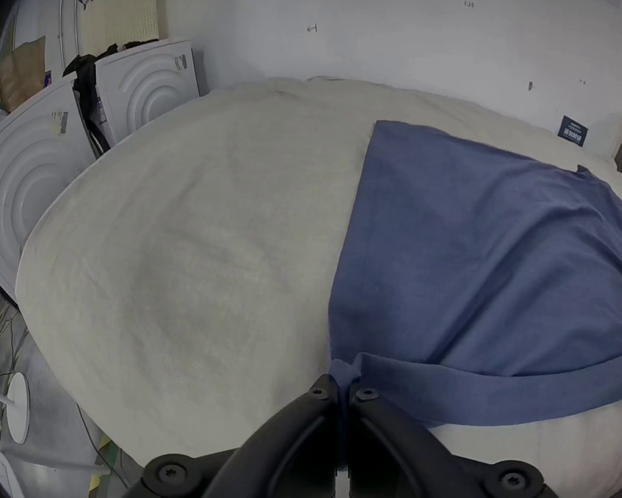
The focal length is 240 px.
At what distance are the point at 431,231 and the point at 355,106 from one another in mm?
411

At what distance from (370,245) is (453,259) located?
0.228 feet

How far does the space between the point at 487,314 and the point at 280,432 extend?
149 millimetres

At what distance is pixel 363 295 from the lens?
0.159 metres

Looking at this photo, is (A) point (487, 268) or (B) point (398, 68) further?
(B) point (398, 68)

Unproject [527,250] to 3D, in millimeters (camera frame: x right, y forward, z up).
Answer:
(199, 165, 3)

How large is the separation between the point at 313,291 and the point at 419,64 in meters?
1.100

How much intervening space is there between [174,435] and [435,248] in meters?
0.235

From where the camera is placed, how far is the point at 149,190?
306 millimetres

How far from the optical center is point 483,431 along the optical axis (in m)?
0.091

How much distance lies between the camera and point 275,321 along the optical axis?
156 mm

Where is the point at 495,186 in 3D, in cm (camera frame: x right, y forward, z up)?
(23.0, 24.3, 8.7)

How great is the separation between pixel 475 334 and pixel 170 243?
271mm

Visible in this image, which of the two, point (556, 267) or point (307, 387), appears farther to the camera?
point (556, 267)

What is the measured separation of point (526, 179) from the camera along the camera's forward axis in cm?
25.8

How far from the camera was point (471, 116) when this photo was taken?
51.4 centimetres

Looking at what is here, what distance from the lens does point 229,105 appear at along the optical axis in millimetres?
580

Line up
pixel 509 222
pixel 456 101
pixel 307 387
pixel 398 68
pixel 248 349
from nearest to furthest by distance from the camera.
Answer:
pixel 307 387, pixel 248 349, pixel 509 222, pixel 456 101, pixel 398 68

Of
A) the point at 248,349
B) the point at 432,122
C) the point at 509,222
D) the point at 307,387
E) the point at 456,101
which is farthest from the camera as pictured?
the point at 456,101

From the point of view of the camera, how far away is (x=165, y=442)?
103 mm

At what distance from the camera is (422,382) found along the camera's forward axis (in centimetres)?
10.6

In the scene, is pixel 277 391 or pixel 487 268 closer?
pixel 277 391

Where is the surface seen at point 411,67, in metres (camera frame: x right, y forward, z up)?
(0.384, 0.790, 0.787)
